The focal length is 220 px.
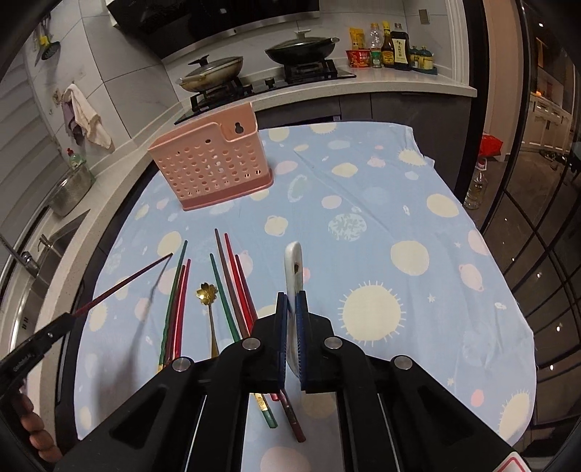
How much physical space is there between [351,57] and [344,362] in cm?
126.7

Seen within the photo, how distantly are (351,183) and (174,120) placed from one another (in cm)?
96.6

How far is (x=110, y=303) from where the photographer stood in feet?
0.95

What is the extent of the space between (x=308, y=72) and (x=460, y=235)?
0.93 meters

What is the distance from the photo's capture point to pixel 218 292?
268 millimetres

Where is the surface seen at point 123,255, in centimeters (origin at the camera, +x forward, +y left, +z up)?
(36.1, 33.9, -2.3)

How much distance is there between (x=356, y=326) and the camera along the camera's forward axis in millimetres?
207

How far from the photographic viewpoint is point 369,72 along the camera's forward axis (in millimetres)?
725

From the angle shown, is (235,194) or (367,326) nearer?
(367,326)

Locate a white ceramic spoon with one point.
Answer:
[293,269]

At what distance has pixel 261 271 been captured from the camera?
0.901 feet

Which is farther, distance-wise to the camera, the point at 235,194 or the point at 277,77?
the point at 277,77

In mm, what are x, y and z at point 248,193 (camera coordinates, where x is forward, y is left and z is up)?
(382, 75, 88)

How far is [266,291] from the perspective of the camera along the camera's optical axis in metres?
0.26

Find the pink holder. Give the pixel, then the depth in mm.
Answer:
(213, 170), 342 mm

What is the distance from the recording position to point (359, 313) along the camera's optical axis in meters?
0.21

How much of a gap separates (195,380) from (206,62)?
112.5 centimetres

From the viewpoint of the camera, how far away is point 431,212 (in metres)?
0.28

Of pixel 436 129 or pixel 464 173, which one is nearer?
pixel 436 129
